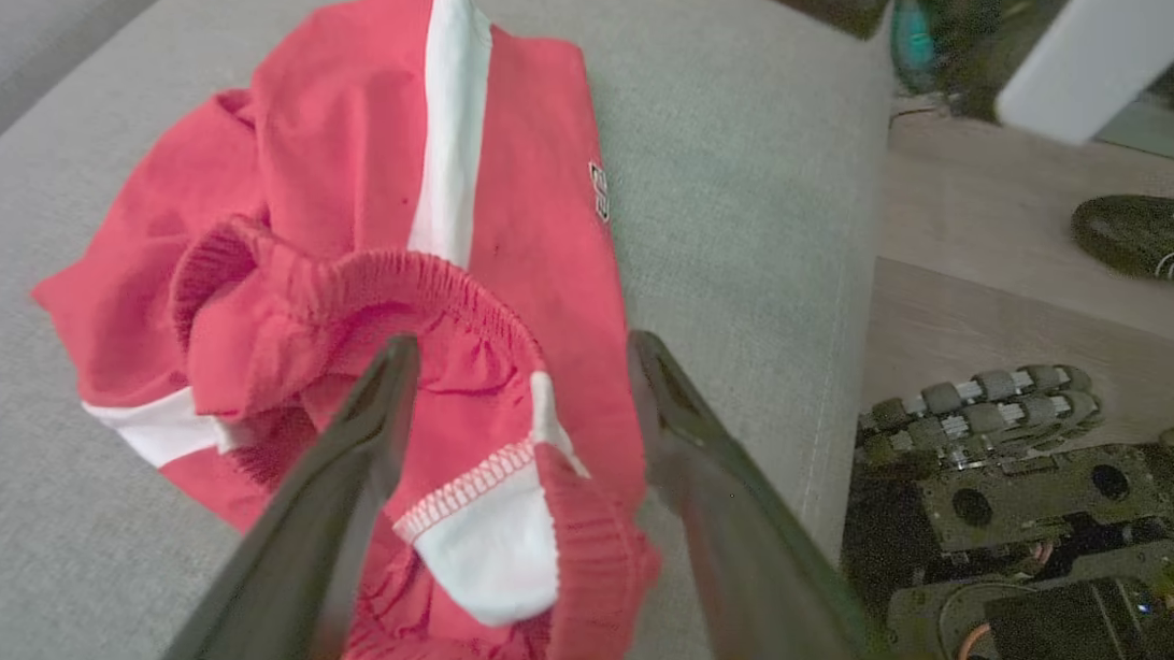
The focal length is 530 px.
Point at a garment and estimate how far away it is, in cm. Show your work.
Pixel: (392, 163)
Endpoints: (78, 384), (622, 302)
Apparent size = √((622 − 78)² + (384 − 302)²) = 550 px
Real size ≈ 18.4 cm
Distance = focal length × real size / apparent size = 530 × 18.4 / 550 = 17.7 cm
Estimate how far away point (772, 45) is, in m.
0.281
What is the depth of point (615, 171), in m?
0.243
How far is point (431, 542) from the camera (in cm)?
12.8
